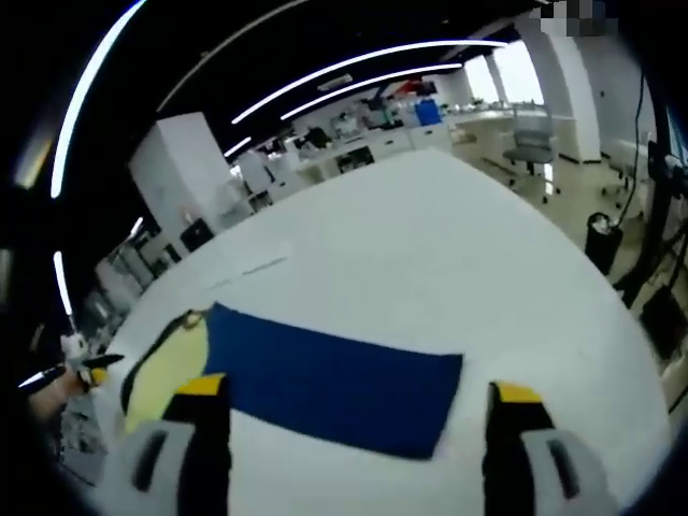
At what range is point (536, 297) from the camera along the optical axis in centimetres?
16.6

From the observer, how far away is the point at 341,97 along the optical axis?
4.665m

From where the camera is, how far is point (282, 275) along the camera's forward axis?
0.394 metres

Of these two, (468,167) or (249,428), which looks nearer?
(249,428)

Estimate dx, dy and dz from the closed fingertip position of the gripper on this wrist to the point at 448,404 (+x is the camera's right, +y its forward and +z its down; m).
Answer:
(0.058, 0.009, 0.039)

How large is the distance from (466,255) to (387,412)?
198 millimetres

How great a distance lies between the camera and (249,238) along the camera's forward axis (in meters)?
0.717

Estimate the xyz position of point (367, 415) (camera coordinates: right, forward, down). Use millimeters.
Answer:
(10, 155, 110)

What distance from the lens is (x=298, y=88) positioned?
417.8 cm

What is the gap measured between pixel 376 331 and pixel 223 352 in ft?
0.763

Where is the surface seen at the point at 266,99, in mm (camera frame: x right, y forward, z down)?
(-1893, 3459, -3777)

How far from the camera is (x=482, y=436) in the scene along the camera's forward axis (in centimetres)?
10.7

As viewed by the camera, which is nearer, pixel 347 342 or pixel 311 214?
pixel 347 342

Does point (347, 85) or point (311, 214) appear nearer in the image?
point (311, 214)

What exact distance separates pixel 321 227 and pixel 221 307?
276 millimetres

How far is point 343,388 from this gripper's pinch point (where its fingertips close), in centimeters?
7.3

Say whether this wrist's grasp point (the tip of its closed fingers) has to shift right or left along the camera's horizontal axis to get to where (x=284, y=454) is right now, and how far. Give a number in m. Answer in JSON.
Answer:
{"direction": "left", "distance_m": 0.073}

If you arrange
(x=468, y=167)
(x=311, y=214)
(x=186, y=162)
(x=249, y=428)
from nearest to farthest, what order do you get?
(x=249, y=428), (x=468, y=167), (x=311, y=214), (x=186, y=162)

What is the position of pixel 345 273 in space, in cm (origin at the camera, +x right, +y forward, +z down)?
(-1.3, 32.1, -0.4)

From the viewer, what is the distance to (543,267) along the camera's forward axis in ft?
0.609

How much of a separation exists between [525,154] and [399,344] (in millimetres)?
2311

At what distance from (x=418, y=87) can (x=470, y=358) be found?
5.437m

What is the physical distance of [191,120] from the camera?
80.28 inches

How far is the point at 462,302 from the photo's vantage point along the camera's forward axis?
205 millimetres

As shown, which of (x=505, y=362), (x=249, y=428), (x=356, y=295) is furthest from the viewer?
(x=356, y=295)

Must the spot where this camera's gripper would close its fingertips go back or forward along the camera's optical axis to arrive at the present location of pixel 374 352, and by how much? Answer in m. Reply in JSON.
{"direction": "forward", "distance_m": 0.074}

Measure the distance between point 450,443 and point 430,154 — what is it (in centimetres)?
85.4
